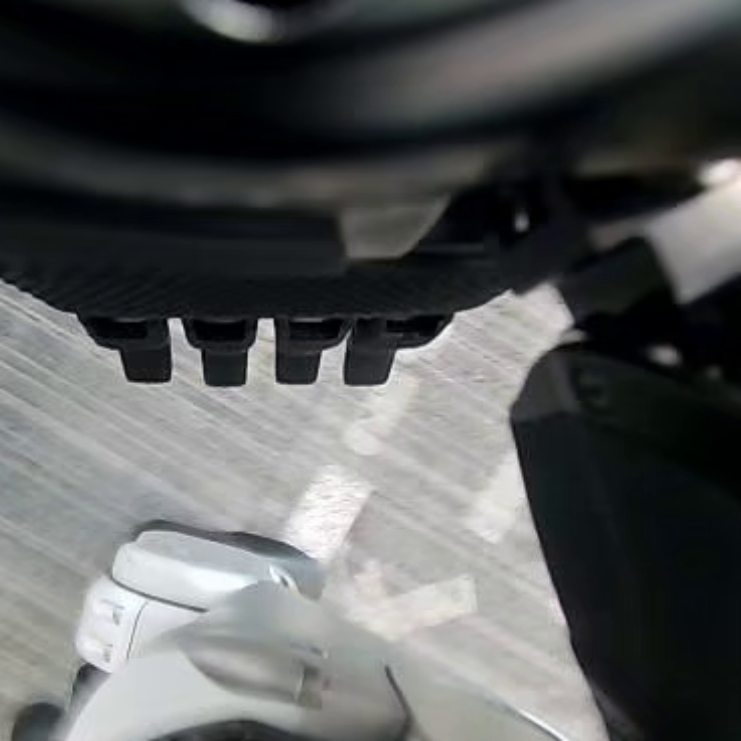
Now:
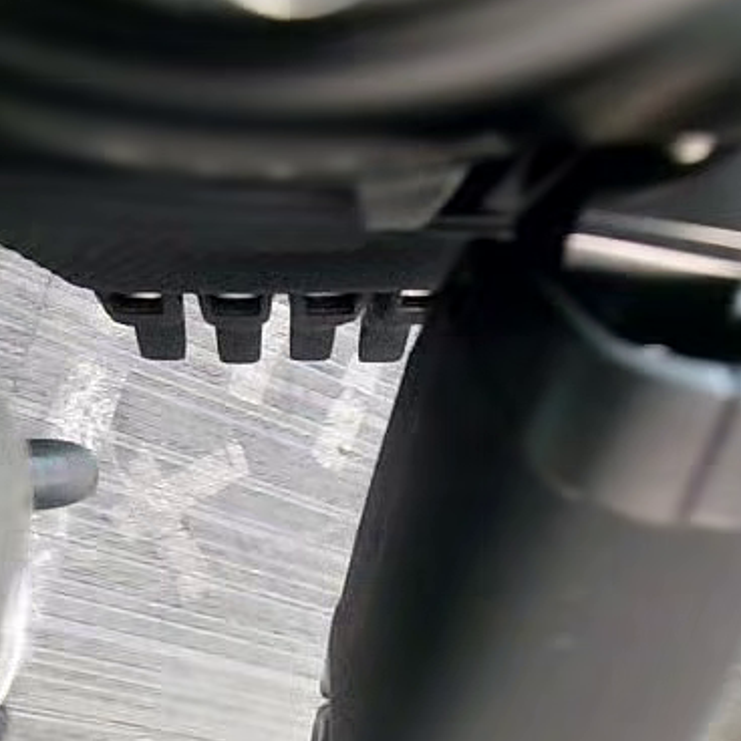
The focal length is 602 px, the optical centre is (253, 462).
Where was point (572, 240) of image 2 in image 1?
moved
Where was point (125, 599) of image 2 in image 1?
hidden
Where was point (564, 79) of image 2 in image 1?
on the gripper
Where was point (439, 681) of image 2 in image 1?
on the gripper
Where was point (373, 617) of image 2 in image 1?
on the gripper
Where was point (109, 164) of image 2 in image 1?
on the gripper
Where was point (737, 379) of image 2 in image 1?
moved
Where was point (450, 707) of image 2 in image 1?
on the gripper
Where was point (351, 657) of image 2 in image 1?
on the gripper
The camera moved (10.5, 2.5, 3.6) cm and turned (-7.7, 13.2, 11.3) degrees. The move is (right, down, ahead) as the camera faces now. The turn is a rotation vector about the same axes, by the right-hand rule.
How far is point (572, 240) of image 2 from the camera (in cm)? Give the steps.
Same point in image 1: it moved, so can't triangulate
Depth ≈ 5.0 cm
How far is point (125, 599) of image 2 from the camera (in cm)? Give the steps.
Same point in image 1: hidden, so can't triangulate
Depth ≈ 65.1 cm
